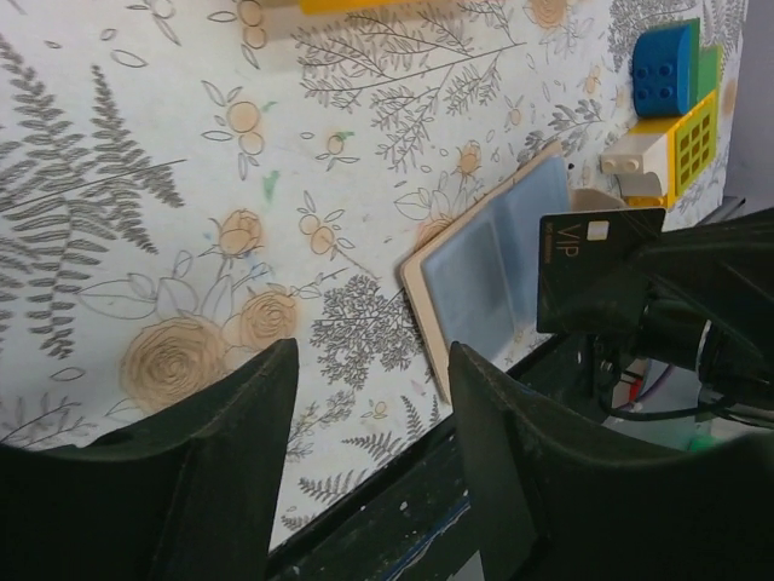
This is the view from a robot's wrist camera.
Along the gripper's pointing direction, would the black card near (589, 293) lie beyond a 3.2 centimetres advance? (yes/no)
yes
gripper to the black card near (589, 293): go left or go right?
right
